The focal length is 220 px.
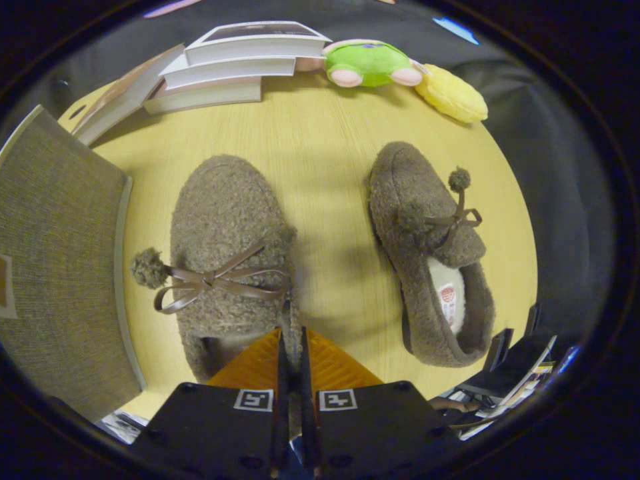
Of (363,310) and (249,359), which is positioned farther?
(363,310)

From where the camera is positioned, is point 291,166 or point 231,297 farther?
point 291,166

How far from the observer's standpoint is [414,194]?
0.16 meters

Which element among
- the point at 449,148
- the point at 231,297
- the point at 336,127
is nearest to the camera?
the point at 231,297

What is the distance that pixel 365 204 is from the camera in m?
0.22

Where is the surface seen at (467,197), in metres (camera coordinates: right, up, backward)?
(0.214, 0.072, -0.257)

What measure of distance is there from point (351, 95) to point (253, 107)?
0.16 metres

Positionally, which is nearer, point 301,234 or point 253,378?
point 253,378

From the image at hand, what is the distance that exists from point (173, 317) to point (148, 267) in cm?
11.0

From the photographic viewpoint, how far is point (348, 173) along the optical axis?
0.22 metres

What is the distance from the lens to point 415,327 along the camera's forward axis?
0.15m

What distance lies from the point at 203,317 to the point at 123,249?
14.2 centimetres

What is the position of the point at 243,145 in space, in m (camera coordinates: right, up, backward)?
(-0.082, 0.122, -0.211)

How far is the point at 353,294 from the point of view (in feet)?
0.62

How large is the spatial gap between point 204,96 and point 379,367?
413 millimetres

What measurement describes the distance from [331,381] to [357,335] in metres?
0.11

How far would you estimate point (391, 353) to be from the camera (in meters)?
0.18

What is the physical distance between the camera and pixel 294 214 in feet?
0.65

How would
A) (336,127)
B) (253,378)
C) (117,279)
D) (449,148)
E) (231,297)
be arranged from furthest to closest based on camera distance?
1. (449,148)
2. (336,127)
3. (117,279)
4. (231,297)
5. (253,378)

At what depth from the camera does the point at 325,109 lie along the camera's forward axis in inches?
9.88

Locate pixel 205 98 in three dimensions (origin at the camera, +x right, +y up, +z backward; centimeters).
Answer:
(-14.3, 21.9, -19.9)

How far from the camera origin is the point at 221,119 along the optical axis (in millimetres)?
216

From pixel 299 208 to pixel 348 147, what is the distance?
11.1 cm
